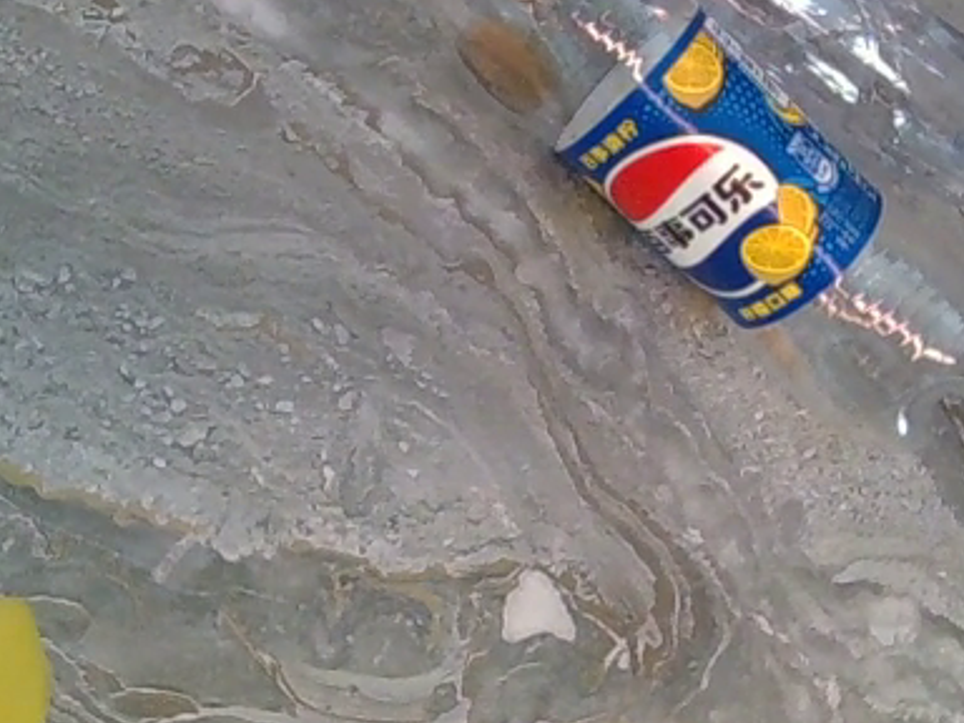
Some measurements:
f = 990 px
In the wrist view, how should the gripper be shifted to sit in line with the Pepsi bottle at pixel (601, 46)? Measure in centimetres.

right: 2.1 centimeters, up: 1.5 centimeters

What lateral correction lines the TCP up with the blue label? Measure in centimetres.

right: 4.8 centimeters

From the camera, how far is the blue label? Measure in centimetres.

25.5 centimeters

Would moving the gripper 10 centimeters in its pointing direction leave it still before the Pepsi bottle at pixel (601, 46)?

yes

